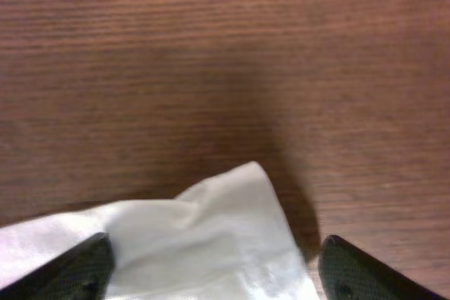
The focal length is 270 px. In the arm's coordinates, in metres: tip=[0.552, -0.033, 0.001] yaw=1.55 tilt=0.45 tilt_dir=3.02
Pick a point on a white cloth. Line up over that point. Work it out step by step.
White cloth: at (204, 246)
Spot straight below the gripper: (214, 243)
Error right in the image: about -0.004 m
Error up in the image: about -0.001 m
Image right, in the arm's axes = (cos(yaw), sin(yaw)) = (cos(1.55), sin(1.55)) = (0.021, 1.000)
Image up, in the arm's axes = (-sin(yaw), cos(yaw)) = (-1.000, 0.021)
Move = error right * image right + error up * image up = -0.004 * (0.021, 1.000) + (-0.001) * (-1.000, 0.021) = (0.001, -0.004) m
New position = tip + move = (0.552, -0.033) + (0.001, -0.004) = (0.553, -0.037) m
Distance to move = sqrt(0.001^2 + (-0.004)^2) = 0.004 m
Lined up to begin with (within 0.02 m)? 0.004 < 0.02, so yes
